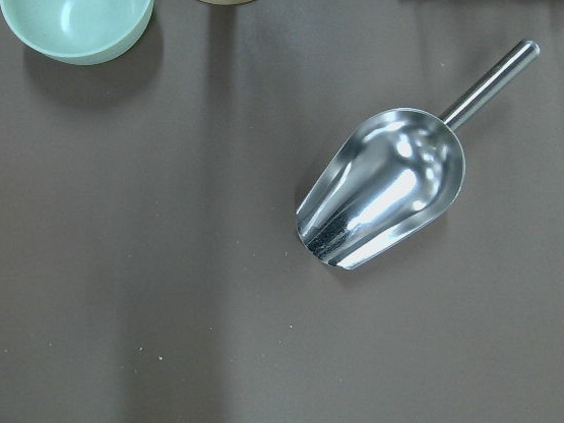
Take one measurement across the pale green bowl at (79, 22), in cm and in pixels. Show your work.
Actual size ≈ 11.7 cm
Edge pixels: (7, 23), (147, 23)
Apparent size = 147 − 7 = 140 px
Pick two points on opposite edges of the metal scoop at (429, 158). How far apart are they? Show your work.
Actual size ≈ 8.6 cm
Edge pixels: (397, 108), (454, 198)
Apparent size = √((454 − 397)² + (198 − 108)²) = 107 px
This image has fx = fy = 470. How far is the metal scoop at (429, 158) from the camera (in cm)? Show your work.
Distance from the camera = focal length × actual size ÷ apparent size = 470 × 8.6 ÷ 107 = 37.8 cm
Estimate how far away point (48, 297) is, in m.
0.424
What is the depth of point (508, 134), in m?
0.420
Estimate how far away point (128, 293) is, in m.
0.421
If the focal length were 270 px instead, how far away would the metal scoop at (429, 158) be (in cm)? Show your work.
Distance from the camera = focal length × actual size ÷ apparent size = 270 × 8.6 ÷ 107 = 21.7 cm
